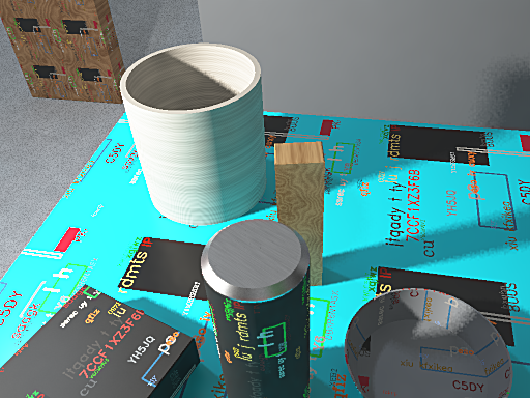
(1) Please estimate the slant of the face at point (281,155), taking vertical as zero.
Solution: 88 deg
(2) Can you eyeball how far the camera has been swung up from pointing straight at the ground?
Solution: 48 deg
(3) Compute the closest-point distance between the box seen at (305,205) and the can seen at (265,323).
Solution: 5.8 cm
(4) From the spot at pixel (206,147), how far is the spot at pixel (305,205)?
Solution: 10.1 cm
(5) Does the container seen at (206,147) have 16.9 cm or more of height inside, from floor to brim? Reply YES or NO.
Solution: NO
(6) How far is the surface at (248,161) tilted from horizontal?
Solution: 89 deg
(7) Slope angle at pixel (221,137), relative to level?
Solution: 90 deg
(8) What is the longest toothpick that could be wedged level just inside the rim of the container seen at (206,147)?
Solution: 10.3 cm
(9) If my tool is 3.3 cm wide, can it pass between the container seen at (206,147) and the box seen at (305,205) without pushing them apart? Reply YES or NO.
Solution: YES
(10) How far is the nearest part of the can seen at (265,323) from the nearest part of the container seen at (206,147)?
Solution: 13.4 cm
